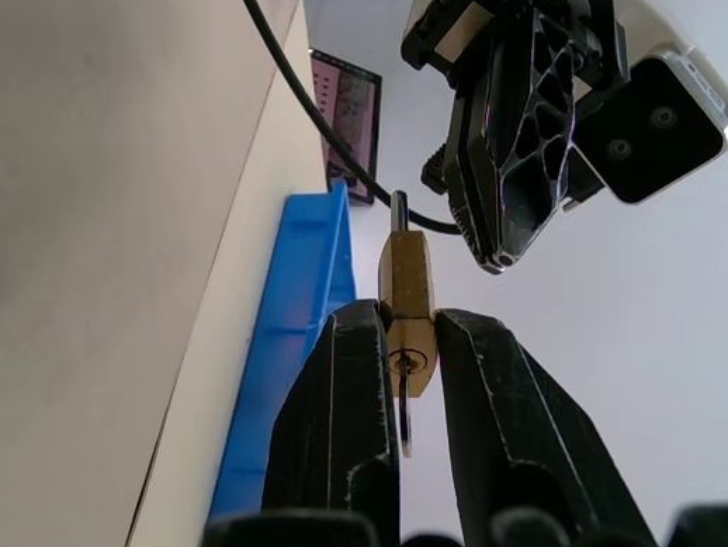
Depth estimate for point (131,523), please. Depth: 27.2cm.
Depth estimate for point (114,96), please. Depth: 22.8cm.
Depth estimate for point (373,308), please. Depth: 10.3cm.
